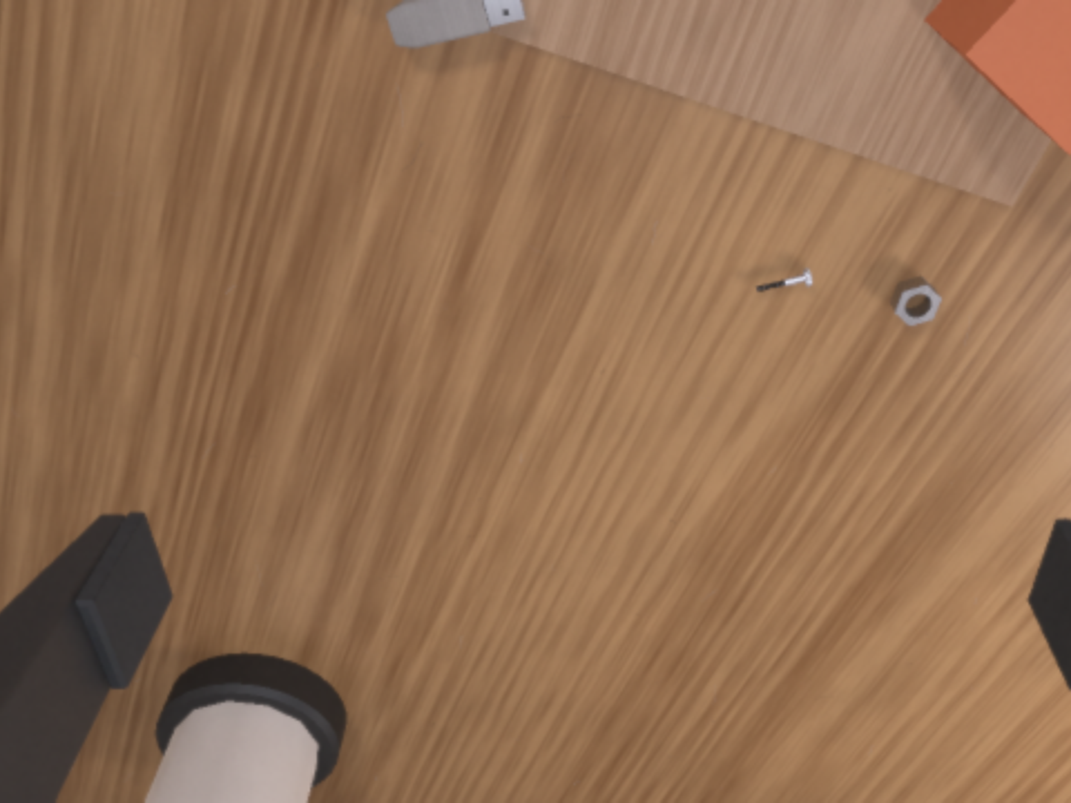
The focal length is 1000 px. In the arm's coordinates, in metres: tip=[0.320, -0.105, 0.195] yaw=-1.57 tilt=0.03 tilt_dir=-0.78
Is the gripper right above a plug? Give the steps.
Plug: at (449, 18)
Where the gripper would land: (594, 31)
Gap right in the image: about -0.047 m
Gap up in the image: about 0.005 m
Image right, in the arm's axes = (cos(yaw), sin(yaw)) = (cos(-1.57), sin(-1.57)) = (0.001, -1.000)
Image up, in the arm's axes = (-sin(yaw), cos(yaw)) = (1.000, 0.001)
Move = gap right * image right + gap up * image up = -0.047 * (0.001, -1.000) + 0.005 * (1.000, 0.001) = (0.005, 0.047) m
Goal = tip + move = (0.320, -0.105) + (0.005, 0.047) = (0.325, -0.058) m
Length of the move = sqrt(0.005^2 + 0.047^2) = 0.047 m
Lined up (within 0.02 m)? 0.047 >= 0.02, so no
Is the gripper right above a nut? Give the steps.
Nut: at (918, 311)
Where the gripper would land: (594, 31)
Gap right in the image: about 0.129 m
Gap up in the image: about -0.104 m
Image right, in the arm's axes = (cos(yaw), sin(yaw)) = (cos(-1.57), sin(-1.57)) = (0.001, -1.000)
Image up, in the arm's axes = (-sin(yaw), cos(yaw)) = (1.000, 0.001)
Move = gap right * image right + gap up * image up = 0.129 * (0.001, -1.000) + (-0.104) * (1.000, 0.001) = (-0.104, -0.129) m
Goal = tip + move = (0.320, -0.105) + (-0.104, -0.129) = (0.216, -0.234) m
Length of the move = sqrt((-0.104)^2 + (-0.129)^2) = 0.166 m
Lined up (within 0.02 m)? 0.166 >= 0.02, so no
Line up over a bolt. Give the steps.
Bolt: at (788, 282)
Where the gripper would land: (594, 31)
Gap right in the image: about 0.076 m
Gap up in the image: about -0.091 m
Image right, in the arm's axes = (cos(yaw), sin(yaw)) = (cos(-1.57), sin(-1.57)) = (0.001, -1.000)
Image up, in the arm's axes = (-sin(yaw), cos(yaw)) = (1.000, 0.001)
Move = gap right * image right + gap up * image up = 0.076 * (0.001, -1.000) + (-0.091) * (1.000, 0.001) = (-0.091, -0.076) m
Goal = tip + move = (0.320, -0.105) + (-0.091, -0.076) = (0.229, -0.181) m
Length of the move = sqrt((-0.091)^2 + (-0.076)^2) = 0.119 m
Lined up before the move (within 0.02 m)? 0.119 >= 0.02, so no
